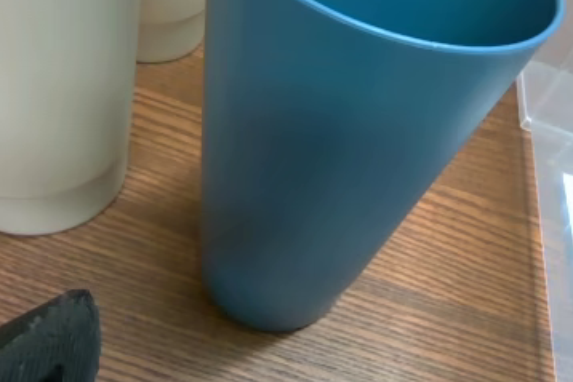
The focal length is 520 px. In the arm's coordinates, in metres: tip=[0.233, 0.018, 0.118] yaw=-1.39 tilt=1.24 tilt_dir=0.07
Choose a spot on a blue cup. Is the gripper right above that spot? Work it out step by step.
Blue cup: at (341, 85)
Where the gripper would land: below the image
Error right in the image: about -0.008 m
Error up in the image: about 0.043 m
Image right, in the arm's axes = (cos(yaw), sin(yaw)) = (cos(-1.39), sin(-1.39)) = (0.180, -0.984)
Image up, in the arm's axes = (-sin(yaw), cos(yaw)) = (0.984, 0.180)
Move = error right * image right + error up * image up = -0.008 * (0.180, -0.984) + 0.043 * (0.984, 0.180) = (0.041, 0.016) m
New position = tip + move = (0.233, 0.018) + (0.041, 0.016) = (0.274, 0.034) m
Length of the move = sqrt(0.041^2 + 0.016^2) = 0.044 m
Lined up (within 0.02 m)? 0.044 >= 0.02, so no
